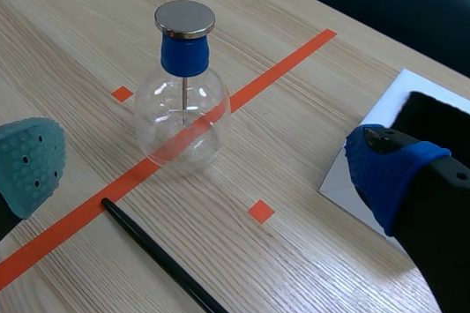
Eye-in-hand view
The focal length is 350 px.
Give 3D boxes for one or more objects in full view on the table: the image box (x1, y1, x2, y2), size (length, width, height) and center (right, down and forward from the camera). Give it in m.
- clear glass bottle: [135, 1, 229, 168]; [0.075, 0.073, 0.154]; [-0.048, -0.046, 0.308] m

